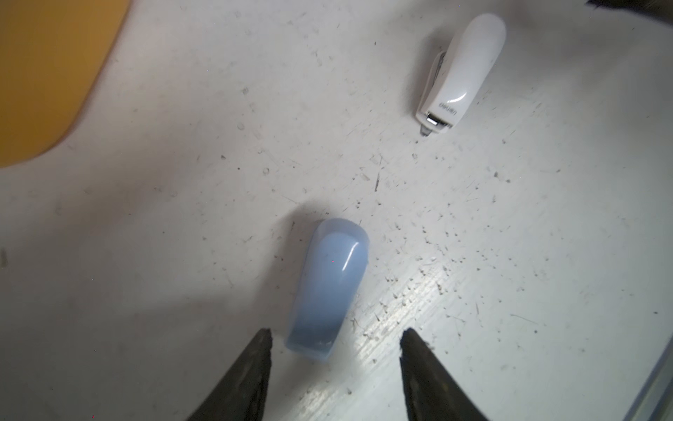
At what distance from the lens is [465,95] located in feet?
0.44

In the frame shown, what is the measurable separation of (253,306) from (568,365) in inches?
7.67

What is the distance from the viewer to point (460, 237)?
149 mm

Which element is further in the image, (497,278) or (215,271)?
(497,278)

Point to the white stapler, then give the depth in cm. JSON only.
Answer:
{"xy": [460, 69], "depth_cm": 13.3}

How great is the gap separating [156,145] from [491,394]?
23.0 centimetres

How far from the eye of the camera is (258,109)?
0.463ft

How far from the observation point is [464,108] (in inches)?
5.33

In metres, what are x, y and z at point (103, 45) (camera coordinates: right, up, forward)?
(-0.120, 0.077, 0.122)

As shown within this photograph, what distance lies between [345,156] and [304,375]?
0.11 meters

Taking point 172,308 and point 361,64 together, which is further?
point 361,64

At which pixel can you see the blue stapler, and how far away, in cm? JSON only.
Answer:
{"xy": [328, 288], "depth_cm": 10.0}

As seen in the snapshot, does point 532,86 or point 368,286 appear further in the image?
point 532,86

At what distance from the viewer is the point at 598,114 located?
0.607 feet

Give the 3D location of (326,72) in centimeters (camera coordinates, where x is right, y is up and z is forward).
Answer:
(-0.6, 8.0, 15.2)

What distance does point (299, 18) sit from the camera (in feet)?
0.51

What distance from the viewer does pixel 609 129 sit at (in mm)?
185

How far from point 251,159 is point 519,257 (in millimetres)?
178

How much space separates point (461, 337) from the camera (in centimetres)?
14.0
